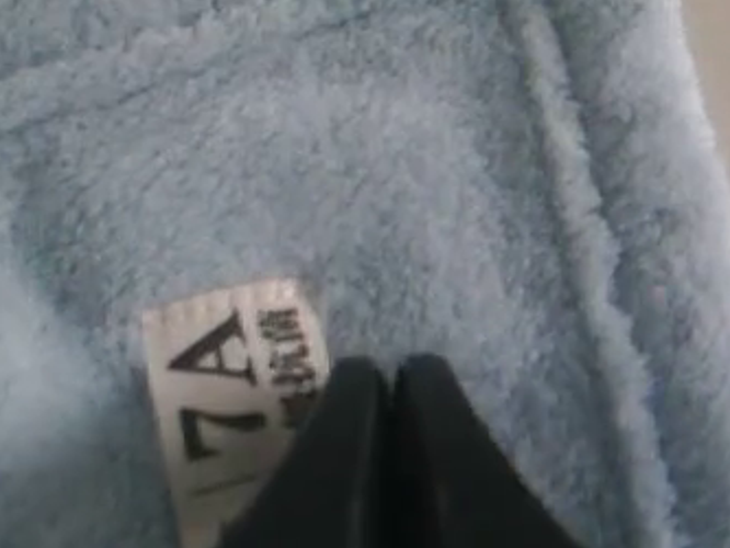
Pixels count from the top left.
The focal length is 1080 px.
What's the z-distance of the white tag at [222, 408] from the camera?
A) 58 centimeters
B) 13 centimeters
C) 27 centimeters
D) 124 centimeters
B) 13 centimeters
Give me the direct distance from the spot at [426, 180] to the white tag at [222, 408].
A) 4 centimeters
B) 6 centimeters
A) 4 centimeters
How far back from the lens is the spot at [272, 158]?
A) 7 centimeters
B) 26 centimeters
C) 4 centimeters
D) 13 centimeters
D) 13 centimeters
